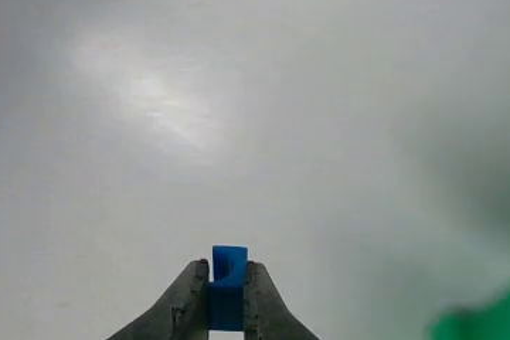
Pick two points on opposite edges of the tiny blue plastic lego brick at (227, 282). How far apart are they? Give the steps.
Actual size ≈ 2.1 cm
Edges: (224, 330), (230, 247)
Apparent size = √((230 - 224)² + (330 - 247)²) = 83 px
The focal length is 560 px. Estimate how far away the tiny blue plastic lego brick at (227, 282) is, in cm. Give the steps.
Depth = focal length × actual size / apparent size = 560 × 2.1 / 83 = 14.2 cm
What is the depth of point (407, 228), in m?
0.27
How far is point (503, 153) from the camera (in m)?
0.25
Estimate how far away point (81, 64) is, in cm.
28.6
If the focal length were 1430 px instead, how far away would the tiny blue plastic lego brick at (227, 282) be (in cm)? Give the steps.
Depth = focal length × actual size / apparent size = 1430 × 2.1 / 83 = 36.2 cm
